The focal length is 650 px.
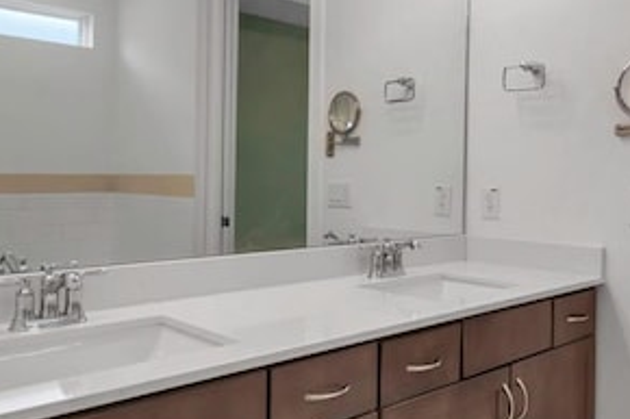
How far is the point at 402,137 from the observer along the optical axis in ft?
7.75

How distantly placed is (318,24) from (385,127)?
1.46 feet

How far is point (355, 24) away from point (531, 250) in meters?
1.00

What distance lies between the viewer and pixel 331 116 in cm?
218

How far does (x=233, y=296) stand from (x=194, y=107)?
0.52 meters

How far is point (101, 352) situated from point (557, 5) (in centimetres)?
181

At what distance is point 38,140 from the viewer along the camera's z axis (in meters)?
1.52

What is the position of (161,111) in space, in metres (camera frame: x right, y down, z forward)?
(-0.39, -0.26, 1.69)

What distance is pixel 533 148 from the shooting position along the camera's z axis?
89.2 inches

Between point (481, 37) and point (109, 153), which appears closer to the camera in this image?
point (109, 153)

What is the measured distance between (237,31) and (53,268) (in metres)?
0.84

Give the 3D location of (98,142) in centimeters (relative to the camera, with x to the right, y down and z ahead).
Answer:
(-52, -17, 161)

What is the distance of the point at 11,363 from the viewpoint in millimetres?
1278

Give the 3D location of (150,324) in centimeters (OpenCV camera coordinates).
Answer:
(-36, 25, 149)

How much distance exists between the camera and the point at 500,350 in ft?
5.65

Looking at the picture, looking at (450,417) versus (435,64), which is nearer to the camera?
(450,417)

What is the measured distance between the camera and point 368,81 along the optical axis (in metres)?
2.29

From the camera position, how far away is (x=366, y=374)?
4.59 feet

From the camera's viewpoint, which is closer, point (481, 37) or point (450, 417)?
point (450, 417)

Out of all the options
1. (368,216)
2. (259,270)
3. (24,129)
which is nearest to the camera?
(24,129)

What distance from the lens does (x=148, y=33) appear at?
1.66 metres

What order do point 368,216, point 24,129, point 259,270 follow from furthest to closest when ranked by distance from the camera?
point 368,216 → point 259,270 → point 24,129

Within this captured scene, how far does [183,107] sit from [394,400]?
92cm
